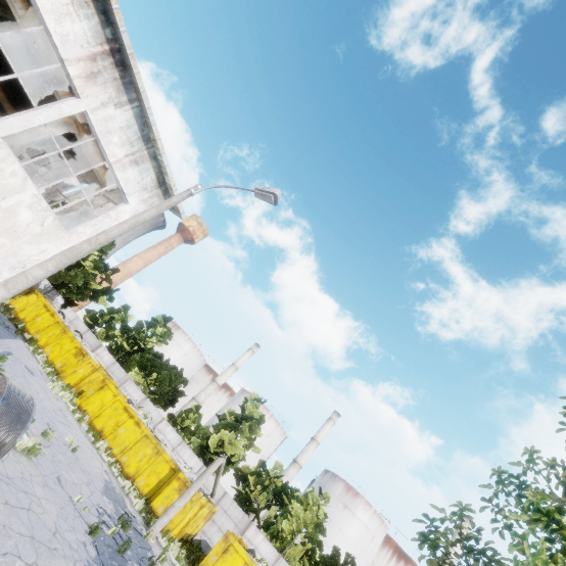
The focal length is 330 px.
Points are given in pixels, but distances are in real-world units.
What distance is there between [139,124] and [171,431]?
25.7 meters

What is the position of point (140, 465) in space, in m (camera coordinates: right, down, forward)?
(-9.00, 11.57, 20.79)

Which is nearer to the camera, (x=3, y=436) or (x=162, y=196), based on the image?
(x=3, y=436)

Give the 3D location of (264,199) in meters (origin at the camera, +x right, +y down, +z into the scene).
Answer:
(-0.59, -2.63, 10.42)

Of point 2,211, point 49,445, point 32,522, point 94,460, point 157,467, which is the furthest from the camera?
point 157,467

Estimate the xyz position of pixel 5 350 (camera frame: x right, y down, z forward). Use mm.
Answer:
(-15604, 3845, 18787)

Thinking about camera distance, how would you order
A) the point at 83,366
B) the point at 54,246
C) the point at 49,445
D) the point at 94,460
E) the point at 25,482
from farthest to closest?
the point at 83,366
the point at 94,460
the point at 49,445
the point at 54,246
the point at 25,482

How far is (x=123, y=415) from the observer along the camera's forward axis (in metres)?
23.0

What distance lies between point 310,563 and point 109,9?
32661 mm

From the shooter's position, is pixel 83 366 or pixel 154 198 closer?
pixel 154 198

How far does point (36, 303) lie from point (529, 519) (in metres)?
36.3

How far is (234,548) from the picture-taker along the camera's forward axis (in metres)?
17.8

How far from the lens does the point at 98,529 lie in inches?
434

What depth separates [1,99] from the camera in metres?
21.0

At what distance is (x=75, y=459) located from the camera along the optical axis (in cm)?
1527

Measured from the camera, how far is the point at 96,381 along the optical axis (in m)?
27.6

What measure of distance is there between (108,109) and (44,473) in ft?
42.3

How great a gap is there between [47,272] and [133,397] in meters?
26.7

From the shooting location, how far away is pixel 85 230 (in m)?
13.2

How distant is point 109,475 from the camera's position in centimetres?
1799

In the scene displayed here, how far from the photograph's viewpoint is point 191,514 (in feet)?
64.3

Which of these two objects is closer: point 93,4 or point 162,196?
point 93,4

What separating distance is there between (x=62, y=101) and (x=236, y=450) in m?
26.4
